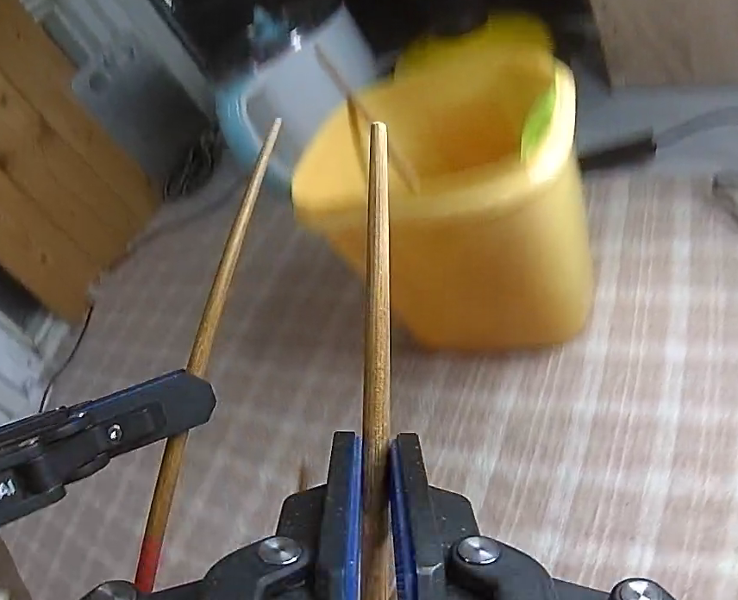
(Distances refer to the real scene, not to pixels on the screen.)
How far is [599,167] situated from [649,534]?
11.10 inches

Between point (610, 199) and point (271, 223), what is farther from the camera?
point (271, 223)

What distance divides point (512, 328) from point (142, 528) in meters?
0.309

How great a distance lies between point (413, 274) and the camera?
10.97 inches

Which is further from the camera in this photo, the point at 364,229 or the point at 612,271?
the point at 612,271

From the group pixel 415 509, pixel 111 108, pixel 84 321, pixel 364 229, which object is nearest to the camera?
pixel 415 509

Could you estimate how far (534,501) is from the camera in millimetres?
255

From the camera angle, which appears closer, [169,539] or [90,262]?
[169,539]

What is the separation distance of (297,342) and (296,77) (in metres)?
0.261

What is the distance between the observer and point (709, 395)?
24.1cm

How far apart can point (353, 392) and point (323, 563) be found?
0.945 ft

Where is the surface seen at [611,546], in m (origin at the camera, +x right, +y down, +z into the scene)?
(0.119, 0.120, 0.220)

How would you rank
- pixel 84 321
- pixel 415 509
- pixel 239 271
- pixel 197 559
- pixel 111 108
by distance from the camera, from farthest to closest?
pixel 111 108, pixel 84 321, pixel 239 271, pixel 197 559, pixel 415 509

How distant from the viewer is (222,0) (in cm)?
66.6

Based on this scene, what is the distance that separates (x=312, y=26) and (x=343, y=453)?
1.554ft

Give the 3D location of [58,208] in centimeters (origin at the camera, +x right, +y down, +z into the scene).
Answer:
(-41.6, -12.4, 61.7)

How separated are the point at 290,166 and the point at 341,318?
201mm

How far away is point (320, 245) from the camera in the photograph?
0.483 m

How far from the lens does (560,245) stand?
9.86 inches

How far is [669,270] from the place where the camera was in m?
0.301

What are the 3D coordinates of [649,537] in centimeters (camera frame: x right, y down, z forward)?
(13.6, 11.5, 21.3)

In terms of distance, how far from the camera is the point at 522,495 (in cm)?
26.0

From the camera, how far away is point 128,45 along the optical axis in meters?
0.690
